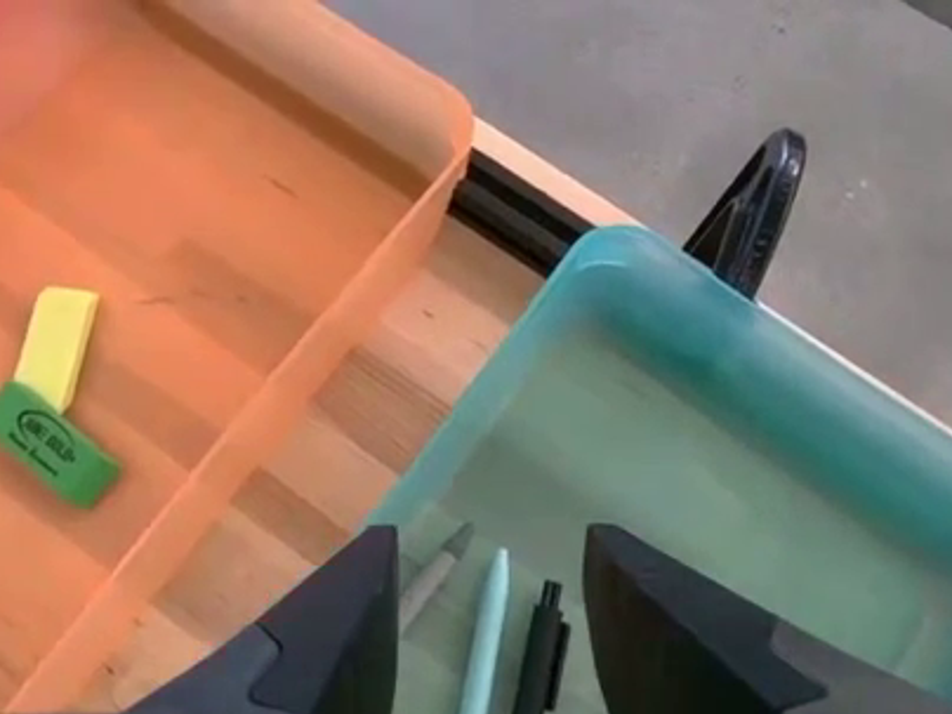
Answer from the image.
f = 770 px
Printing this photo line by line beginning at the top, would the yellow eraser @ (50, 361) start printing earlier than the grey pen @ (432, 576)? Return JSON. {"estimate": "yes"}
If the robot turned its wrist camera as little as possible so that the yellow eraser @ (50, 361) ended up dead centre, would it turn left or right? Return JSON. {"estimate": "left"}
Drawing a vertical line through the light blue pen @ (496, 590), how many of the green eraser @ (20, 420) and the light blue pen @ (496, 590) lie strictly to its left in the picture: one or none? Return JSON. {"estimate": "one"}
To pan the camera from the yellow eraser @ (50, 361) toward the grey pen @ (432, 576), which way should it not turn, left or right? Return JSON. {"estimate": "left"}
